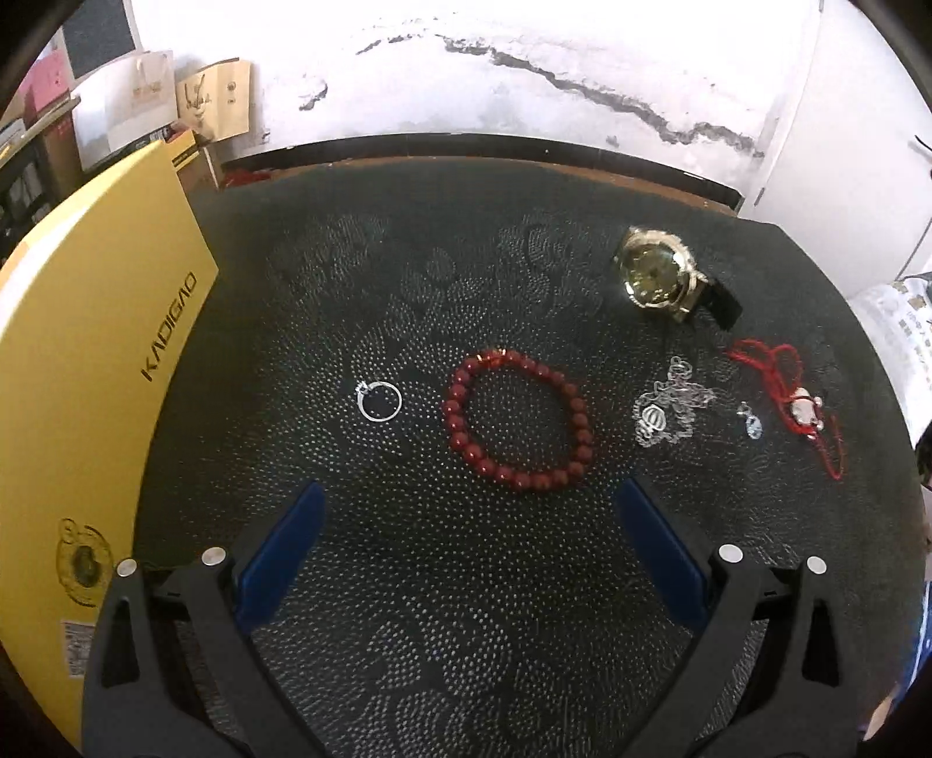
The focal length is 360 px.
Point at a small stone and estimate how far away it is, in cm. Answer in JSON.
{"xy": [379, 400], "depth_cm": 15.5}
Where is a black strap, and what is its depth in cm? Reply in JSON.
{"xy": [720, 304], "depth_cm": 17.6}
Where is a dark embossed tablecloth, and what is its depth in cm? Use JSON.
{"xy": [466, 612], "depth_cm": 10.9}
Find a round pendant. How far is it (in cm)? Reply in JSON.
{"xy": [653, 419], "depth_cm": 15.4}
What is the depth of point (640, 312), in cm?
19.3
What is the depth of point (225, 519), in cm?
11.9
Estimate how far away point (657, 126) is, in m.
1.066
